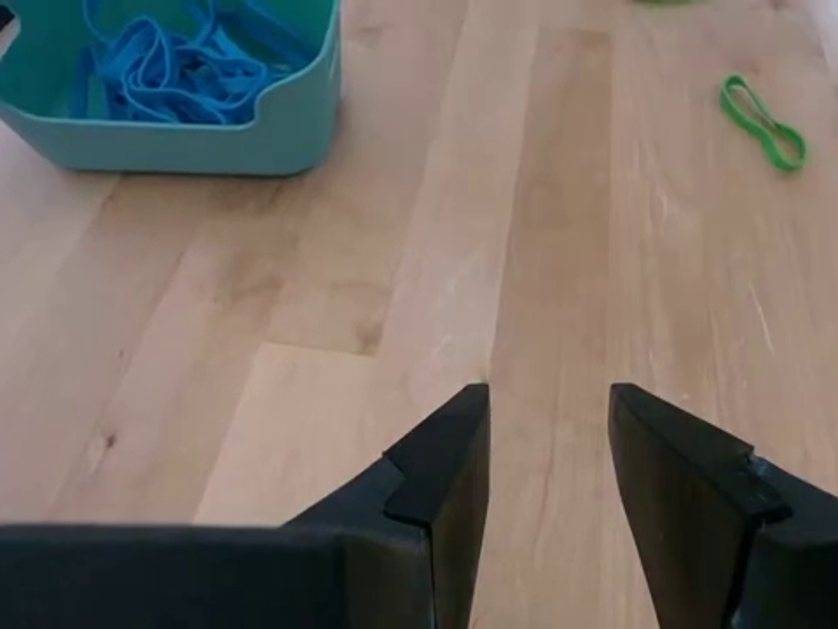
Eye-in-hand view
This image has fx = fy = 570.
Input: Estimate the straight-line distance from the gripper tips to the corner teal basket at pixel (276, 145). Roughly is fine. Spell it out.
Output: Twenty centimetres.
